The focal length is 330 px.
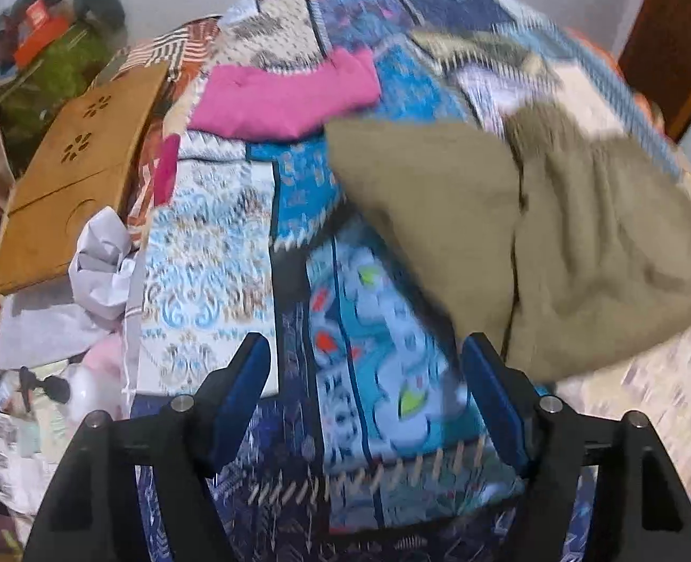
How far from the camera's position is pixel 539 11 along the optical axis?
1.142 m

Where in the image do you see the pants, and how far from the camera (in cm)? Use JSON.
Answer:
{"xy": [549, 241], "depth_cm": 15.9}

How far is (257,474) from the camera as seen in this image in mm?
180

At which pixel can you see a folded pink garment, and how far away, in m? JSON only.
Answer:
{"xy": [282, 96], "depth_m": 0.383}

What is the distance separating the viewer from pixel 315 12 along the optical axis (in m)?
0.484

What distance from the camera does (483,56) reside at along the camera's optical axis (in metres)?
0.322

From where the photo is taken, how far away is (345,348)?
0.626 feet

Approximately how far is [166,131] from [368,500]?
1.480 feet

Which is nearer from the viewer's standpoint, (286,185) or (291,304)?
(291,304)

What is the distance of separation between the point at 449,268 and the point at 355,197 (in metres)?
0.069

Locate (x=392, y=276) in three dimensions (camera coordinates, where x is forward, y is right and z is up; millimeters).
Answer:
(188, 27, 3)

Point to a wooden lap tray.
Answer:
(69, 178)

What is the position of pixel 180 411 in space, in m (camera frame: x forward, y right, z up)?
(0.071, -0.042, -0.034)

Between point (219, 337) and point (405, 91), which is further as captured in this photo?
point (405, 91)

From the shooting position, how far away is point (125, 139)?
1.340 ft

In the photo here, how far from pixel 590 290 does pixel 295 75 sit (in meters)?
0.475

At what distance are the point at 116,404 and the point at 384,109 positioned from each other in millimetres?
459

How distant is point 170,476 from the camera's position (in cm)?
5.2

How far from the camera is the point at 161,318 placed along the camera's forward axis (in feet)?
0.763
